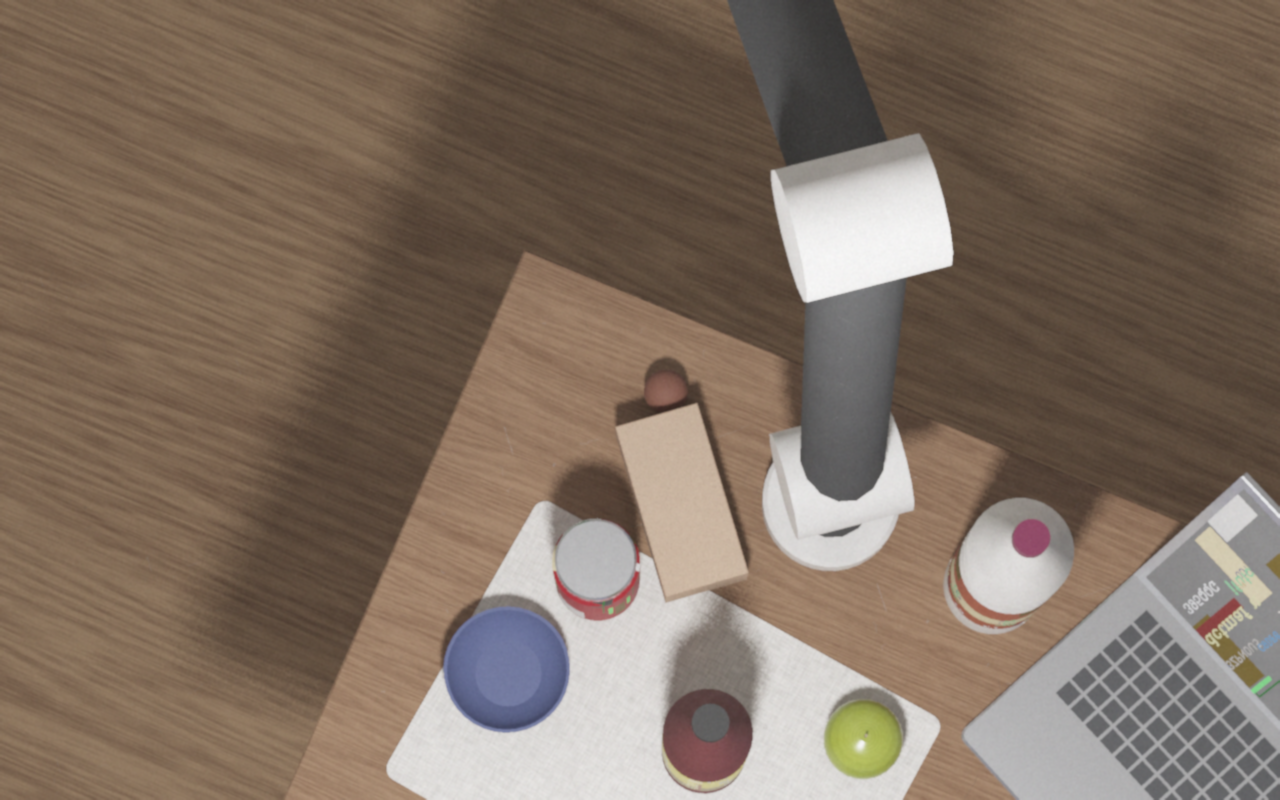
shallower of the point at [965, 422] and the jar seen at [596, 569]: The jar seen at [596, 569].
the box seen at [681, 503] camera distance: 298 cm.
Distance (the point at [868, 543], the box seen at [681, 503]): 17 cm.
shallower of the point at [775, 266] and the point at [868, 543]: The point at [868, 543].
